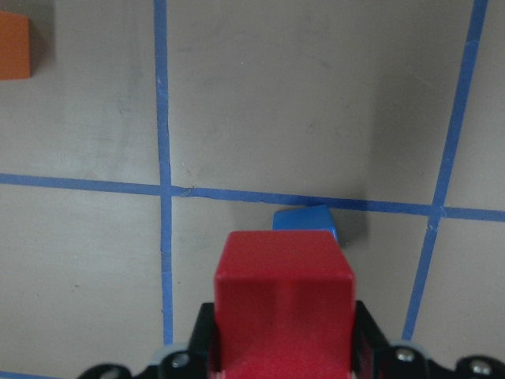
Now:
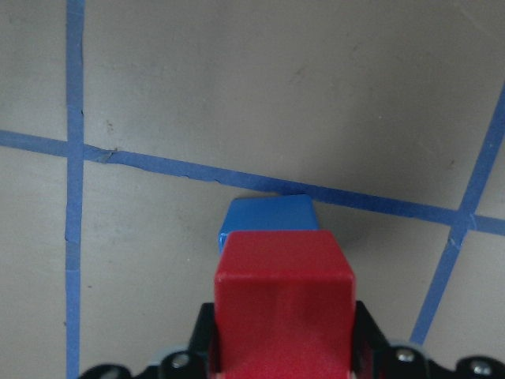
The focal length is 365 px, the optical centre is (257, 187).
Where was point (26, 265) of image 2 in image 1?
[134, 272]
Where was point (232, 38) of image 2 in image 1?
[265, 108]
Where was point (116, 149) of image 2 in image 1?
[193, 187]
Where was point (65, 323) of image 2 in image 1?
[162, 311]
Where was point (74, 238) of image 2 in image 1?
[167, 249]
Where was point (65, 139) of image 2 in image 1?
[159, 183]
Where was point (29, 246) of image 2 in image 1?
[136, 258]
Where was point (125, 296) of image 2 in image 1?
[204, 287]
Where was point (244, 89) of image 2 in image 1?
[276, 140]
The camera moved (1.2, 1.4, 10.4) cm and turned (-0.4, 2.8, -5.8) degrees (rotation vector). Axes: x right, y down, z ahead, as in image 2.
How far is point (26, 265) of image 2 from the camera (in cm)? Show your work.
Match in image 1: (134, 272)
Lens distortion: small
Corrected for the turn = (134, 272) rotated by (0.4, -2.8, 5.8) degrees = (106, 257)
Parallax in x = 106 - 26 = 80 px
Pixels from centre = 106 - 257 = -151 px
Depth = (focal length * move right - pixels from centre * move ahead) / parallax = (365 * 1.2 - (-151) * 10.4) / 80 = (438 - (-1570.4)) / 80 = 2008.4 / 80 = 25.1 cm
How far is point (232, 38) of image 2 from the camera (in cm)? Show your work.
Match in image 1: (265, 108)
Lens distortion: small
Corrected for the turn = (265, 108) rotated by (0.4, -2.8, 5.8) degrees = (255, 106)
Parallax in y = 106 - 38 = 68 px
Pixels from centre = 106 - 187 = -81 px
Depth = (focal length * move down - pixels from centre * move ahead) / parallax = (365 * 1.4 - (-81) * 10.4) / 68 = (511 - (-842.4)) / 68 = 1353.4 / 68 = 19.9 cm
